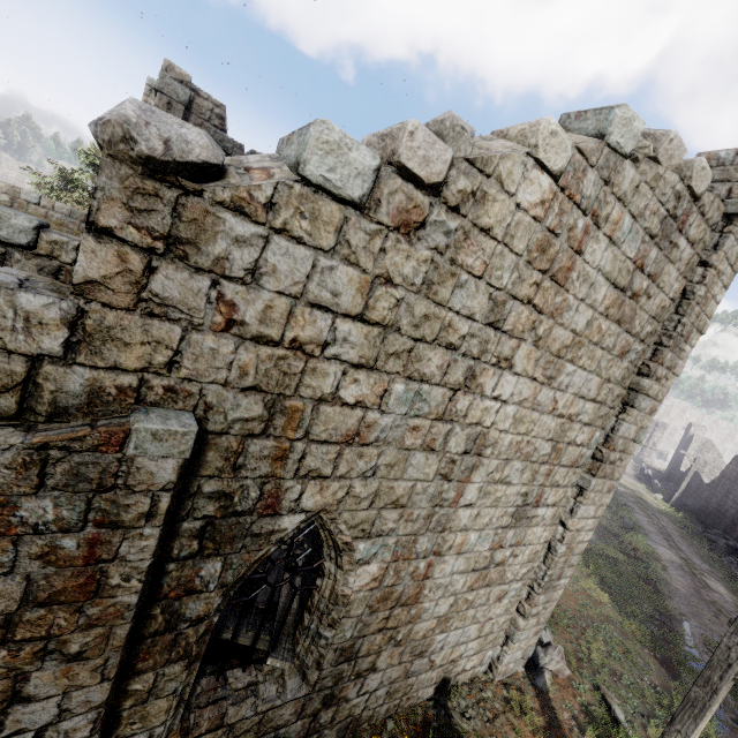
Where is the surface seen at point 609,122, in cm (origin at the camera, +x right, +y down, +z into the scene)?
(308, -316, 473)

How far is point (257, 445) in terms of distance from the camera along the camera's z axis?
372 centimetres

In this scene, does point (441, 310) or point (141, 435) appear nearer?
point (141, 435)

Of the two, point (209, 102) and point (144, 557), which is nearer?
point (144, 557)

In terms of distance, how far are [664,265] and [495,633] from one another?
8496 mm

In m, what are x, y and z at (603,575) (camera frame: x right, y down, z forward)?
(9.52, 8.40, 14.98)

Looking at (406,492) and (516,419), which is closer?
(406,492)

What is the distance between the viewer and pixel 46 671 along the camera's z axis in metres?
3.02

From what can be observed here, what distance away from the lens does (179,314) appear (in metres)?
2.92

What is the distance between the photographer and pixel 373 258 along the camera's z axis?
364 cm

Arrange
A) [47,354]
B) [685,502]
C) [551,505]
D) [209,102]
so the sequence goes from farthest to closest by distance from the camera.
[685,502] > [209,102] > [551,505] > [47,354]

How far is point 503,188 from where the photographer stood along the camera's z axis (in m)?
4.17

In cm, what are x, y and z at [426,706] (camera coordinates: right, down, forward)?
(118, 695, 760)

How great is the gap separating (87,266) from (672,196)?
7.95 m

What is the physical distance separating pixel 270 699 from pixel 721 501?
125ft

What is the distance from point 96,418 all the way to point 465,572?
657 centimetres

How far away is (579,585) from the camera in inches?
545

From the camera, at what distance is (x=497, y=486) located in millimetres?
6453

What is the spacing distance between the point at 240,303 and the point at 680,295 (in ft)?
27.8

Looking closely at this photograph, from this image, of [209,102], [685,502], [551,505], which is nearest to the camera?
[551,505]

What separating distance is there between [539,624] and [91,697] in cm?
924

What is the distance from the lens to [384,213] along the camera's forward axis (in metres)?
3.53

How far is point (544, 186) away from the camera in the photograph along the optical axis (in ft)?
14.8
